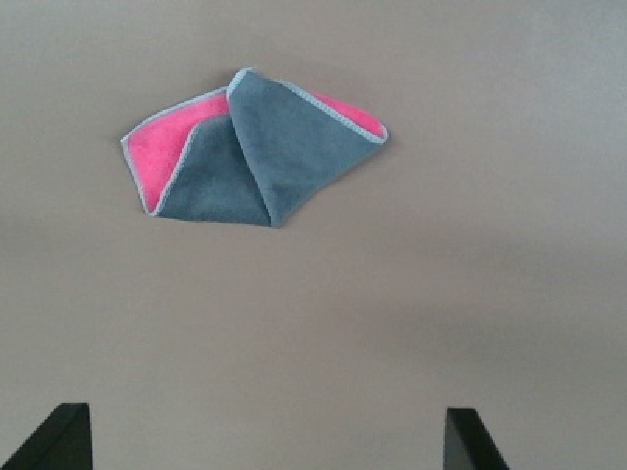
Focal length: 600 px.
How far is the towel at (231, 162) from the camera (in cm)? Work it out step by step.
Real span: about 21.2 cm
Endpoints: (144, 208), (344, 104)
Span in the image = sqrt((344 - 144)^2 + (208 - 104)^2) = 225 px
Distance from the camera = focal length * real span / span in the image = 600 * 21.2 / 225 = 56.5 cm
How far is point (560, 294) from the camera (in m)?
0.60
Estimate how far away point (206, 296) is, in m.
0.59
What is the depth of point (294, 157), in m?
0.54
